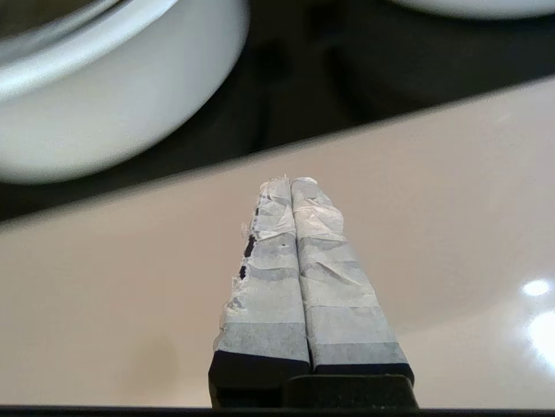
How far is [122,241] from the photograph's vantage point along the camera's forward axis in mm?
302

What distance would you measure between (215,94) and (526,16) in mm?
308

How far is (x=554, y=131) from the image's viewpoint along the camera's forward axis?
0.314m

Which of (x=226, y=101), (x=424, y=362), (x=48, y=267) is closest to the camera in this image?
(x=424, y=362)

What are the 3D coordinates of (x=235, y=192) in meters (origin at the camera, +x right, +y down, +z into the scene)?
(-0.036, -0.013, 0.315)

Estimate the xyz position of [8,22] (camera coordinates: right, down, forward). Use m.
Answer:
(-0.182, -0.125, 0.245)

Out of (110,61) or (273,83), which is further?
(273,83)

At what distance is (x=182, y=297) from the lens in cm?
27.6

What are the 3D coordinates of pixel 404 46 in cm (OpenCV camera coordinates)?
(12.5, -15.9, 37.6)

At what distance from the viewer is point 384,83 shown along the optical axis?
357 mm

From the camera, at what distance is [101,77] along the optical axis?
0.891ft

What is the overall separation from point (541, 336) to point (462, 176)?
0.408 ft

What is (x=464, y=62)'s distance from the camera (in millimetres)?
358

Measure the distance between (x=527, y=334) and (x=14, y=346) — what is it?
13.97 inches

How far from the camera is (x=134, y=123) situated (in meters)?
0.315

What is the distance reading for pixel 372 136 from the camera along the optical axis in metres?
0.331

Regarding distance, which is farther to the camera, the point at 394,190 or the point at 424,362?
the point at 394,190

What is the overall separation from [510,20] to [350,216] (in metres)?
0.267

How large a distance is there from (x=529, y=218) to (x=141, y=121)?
0.314m

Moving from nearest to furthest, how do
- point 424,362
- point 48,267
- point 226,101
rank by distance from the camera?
point 424,362, point 48,267, point 226,101

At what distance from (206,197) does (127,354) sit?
0.440 feet

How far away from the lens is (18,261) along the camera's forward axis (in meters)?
0.300
